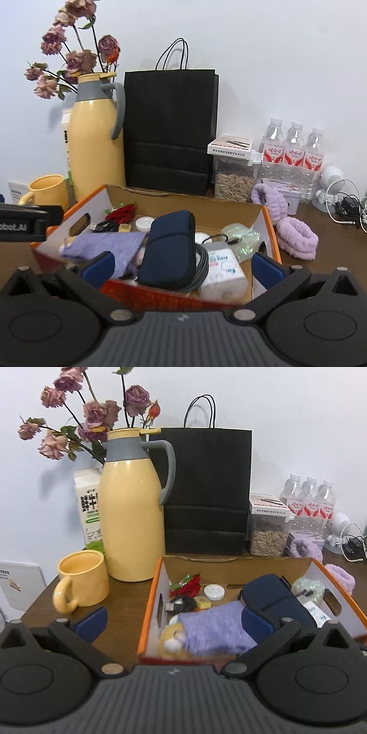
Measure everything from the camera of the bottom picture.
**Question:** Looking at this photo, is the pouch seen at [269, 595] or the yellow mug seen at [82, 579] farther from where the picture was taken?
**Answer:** The yellow mug

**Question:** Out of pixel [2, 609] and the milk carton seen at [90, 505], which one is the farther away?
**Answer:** Pixel [2, 609]

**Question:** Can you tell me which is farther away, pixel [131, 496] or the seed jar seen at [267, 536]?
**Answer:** The seed jar seen at [267, 536]

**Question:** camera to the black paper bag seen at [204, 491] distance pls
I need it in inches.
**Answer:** Approximately 20.2 in

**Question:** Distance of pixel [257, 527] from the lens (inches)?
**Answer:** Approximately 20.7 in

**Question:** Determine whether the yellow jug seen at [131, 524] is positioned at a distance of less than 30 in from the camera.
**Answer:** Yes

